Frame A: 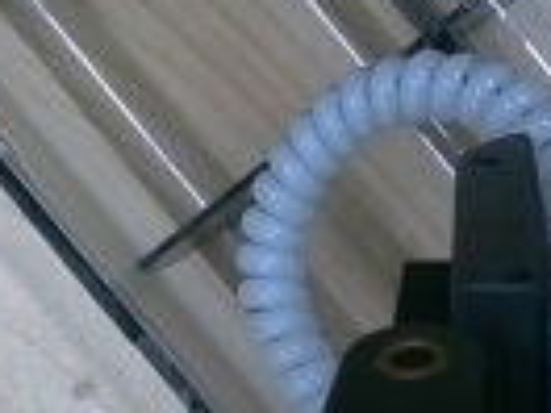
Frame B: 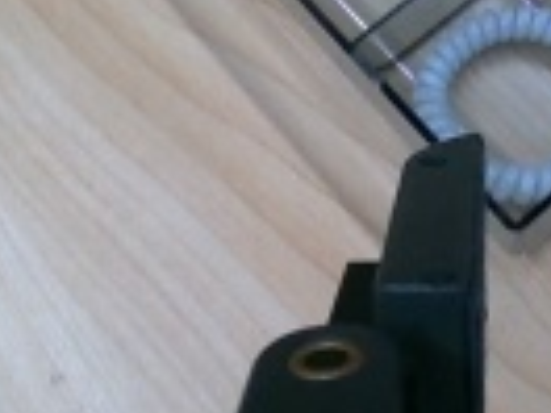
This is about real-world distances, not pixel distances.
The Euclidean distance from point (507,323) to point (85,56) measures 13.1cm.
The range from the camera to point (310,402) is 6.8cm.
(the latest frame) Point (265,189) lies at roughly 23.6cm from the camera.
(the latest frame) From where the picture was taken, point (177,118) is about 24.6cm away.
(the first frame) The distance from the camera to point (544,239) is 8.1cm.
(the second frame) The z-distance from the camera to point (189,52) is 25.0cm.
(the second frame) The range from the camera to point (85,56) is 25.6cm.
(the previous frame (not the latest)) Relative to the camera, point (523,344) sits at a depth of 7.3cm.
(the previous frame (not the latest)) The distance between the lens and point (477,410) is 6.4cm.
